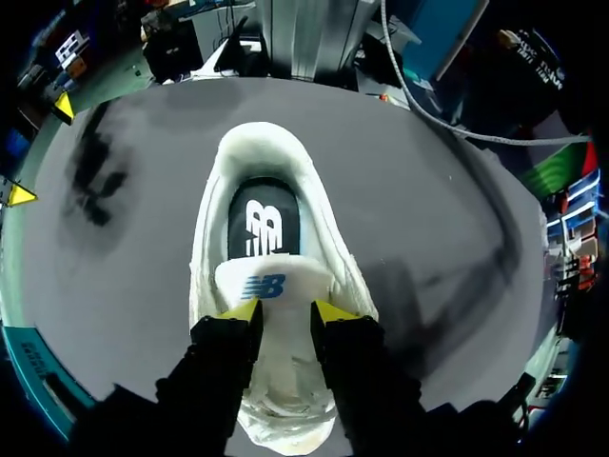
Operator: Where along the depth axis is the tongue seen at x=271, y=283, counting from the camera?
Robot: From the lens, the tongue seen at x=271, y=283 is about 11.2 cm away.
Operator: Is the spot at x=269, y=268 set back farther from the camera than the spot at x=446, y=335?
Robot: no
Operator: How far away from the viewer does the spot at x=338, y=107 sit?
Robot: As far as I can tell, the spot at x=338, y=107 is 25.2 cm from the camera.
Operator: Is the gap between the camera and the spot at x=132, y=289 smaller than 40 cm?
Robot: yes
